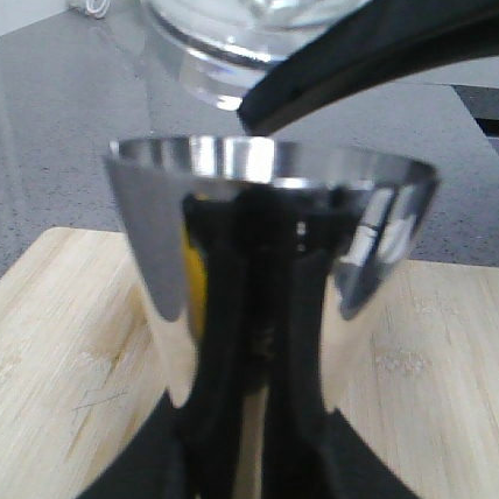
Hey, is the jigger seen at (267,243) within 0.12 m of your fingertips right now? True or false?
true
